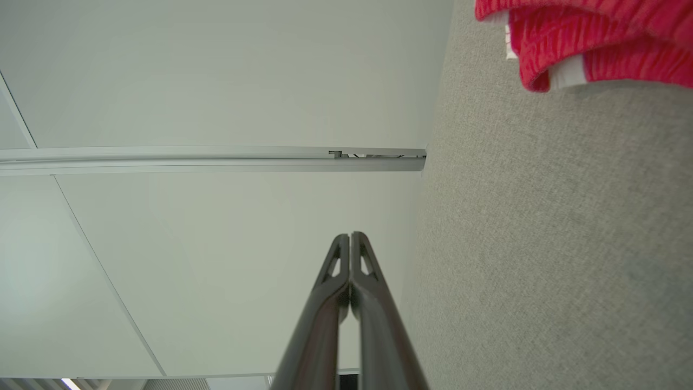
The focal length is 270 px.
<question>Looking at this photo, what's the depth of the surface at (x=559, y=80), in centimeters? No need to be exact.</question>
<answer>13 centimeters</answer>
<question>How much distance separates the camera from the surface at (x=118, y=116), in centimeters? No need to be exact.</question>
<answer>54 centimeters</answer>
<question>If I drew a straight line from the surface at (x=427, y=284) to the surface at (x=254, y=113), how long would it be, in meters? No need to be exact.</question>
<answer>0.48 meters</answer>
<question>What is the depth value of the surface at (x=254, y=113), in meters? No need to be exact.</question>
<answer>0.56 meters</answer>
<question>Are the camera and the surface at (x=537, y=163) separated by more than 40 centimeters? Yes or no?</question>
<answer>no</answer>
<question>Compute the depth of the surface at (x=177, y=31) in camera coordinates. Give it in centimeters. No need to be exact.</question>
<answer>48 centimeters</answer>
